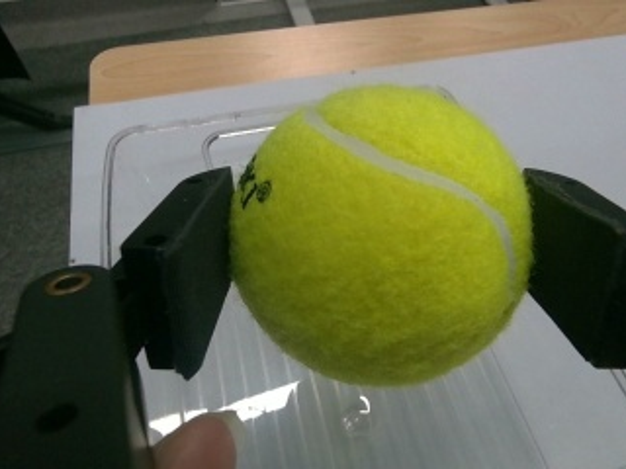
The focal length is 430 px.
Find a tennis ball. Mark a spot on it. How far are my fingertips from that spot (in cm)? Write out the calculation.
Where the fingertips would meet: pixel (366, 216), depth ≈ 10.8 cm
Tennis ball: pixel (380, 233), depth ≈ 7.9 cm
Forward = object depth - fingertip depth = 7.9 - 10.8 = -2.9 cm
Right of the fingertips ≈ 0.1 cm
Down from the fingertips ≈ 0.4 cm
Straight-line distance = √(forward² + right² + down²) = √((-2.9)² + 0.1² + 0.4²) = 2.9 cm
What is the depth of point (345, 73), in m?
0.334
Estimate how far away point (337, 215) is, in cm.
8.1
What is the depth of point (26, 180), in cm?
107.3
